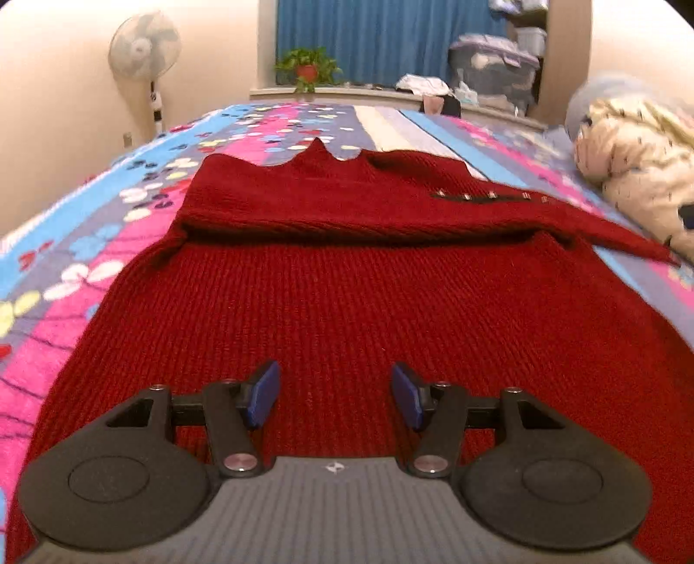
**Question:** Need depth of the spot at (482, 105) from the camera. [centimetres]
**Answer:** Approximately 170.1 centimetres

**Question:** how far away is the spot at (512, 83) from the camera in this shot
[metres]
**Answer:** Approximately 1.577 metres

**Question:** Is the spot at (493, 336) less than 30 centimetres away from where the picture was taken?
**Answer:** Yes

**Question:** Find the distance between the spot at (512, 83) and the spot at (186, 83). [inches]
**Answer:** Approximately 81.3 inches

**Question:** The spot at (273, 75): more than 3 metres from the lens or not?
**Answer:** No

